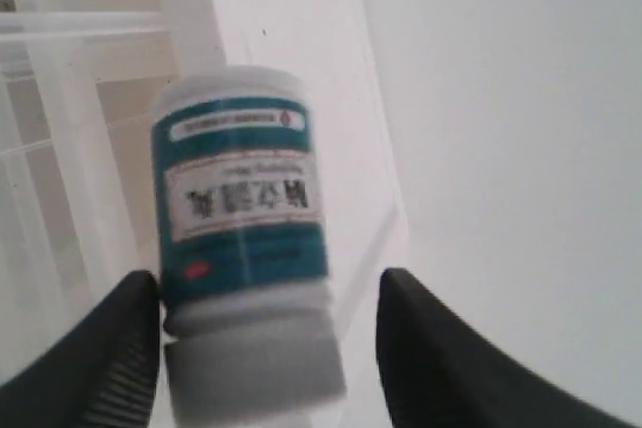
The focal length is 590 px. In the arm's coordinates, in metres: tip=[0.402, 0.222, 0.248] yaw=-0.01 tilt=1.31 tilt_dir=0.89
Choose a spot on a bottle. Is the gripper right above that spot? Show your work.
Bottle: at (242, 258)
Spot straight below the gripper: (271, 311)
Gap right in the image: about -0.017 m
Gap up in the image: about 0.006 m
Image right, in the arm's axes = (cos(yaw), sin(yaw)) = (cos(-0.01), sin(-0.01)) = (1.000, -0.010)
Image up, in the arm's axes = (-sin(yaw), cos(yaw)) = (0.010, 1.000)
Move = gap right * image right + gap up * image up = -0.017 * (1.000, -0.010) + 0.006 * (0.010, 1.000) = (-0.017, 0.006) m
Goal = tip + move = (0.402, 0.222) + (-0.017, 0.006) = (0.385, 0.228) m
Length of the move = sqrt((-0.017)^2 + 0.006^2) = 0.018 m
Lined up (within 0.02 m)? 0.018 < 0.02, so yes
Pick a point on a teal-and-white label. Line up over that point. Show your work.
Teal-and-white label: at (240, 190)
Spot straight below the gripper: (271, 311)
Gap right in the image: about -0.021 m
Gap up in the image: about 0.018 m
Image right, in the arm's axes = (cos(yaw), sin(yaw)) = (cos(-0.01), sin(-0.01)) = (1.000, -0.010)
Image up, in the arm's axes = (-sin(yaw), cos(yaw)) = (0.010, 1.000)
Move = gap right * image right + gap up * image up = -0.021 * (1.000, -0.010) + 0.018 * (0.010, 1.000) = (-0.021, 0.018) m
Goal = tip + move = (0.402, 0.222) + (-0.021, 0.018) = (0.381, 0.240) m
Length of the move = sqrt((-0.021)^2 + 0.018^2) = 0.028 m
Lined up already (within 0.02 m)? 0.028 >= 0.02, so no
